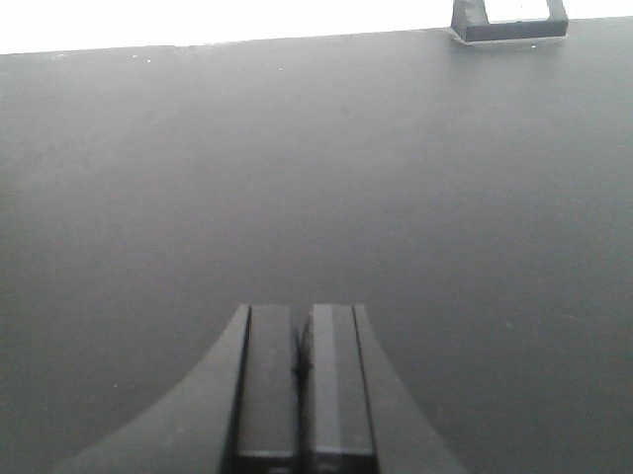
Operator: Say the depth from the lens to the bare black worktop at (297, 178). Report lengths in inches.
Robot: 17.2in
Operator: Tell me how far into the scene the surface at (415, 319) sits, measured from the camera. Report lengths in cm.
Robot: 28.7cm
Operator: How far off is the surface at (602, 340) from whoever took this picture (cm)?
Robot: 26.6cm
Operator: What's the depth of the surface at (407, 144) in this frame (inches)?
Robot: 18.7in
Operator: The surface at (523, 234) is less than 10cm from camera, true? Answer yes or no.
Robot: no
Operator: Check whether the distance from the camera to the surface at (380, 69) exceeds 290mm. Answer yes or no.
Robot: yes
